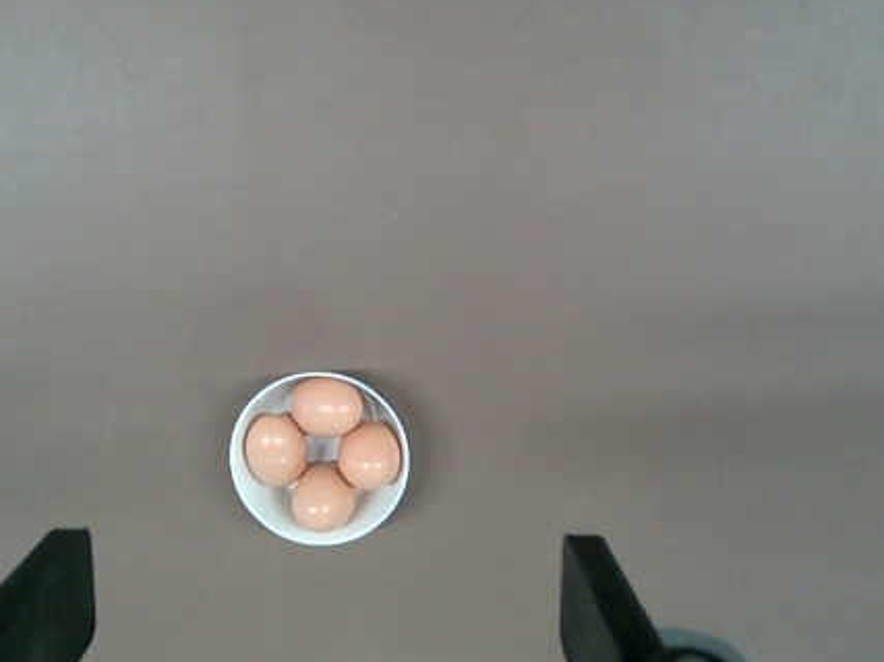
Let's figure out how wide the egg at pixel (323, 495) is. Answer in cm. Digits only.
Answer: 4.0
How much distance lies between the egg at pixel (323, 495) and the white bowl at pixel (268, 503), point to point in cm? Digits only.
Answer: 4.5
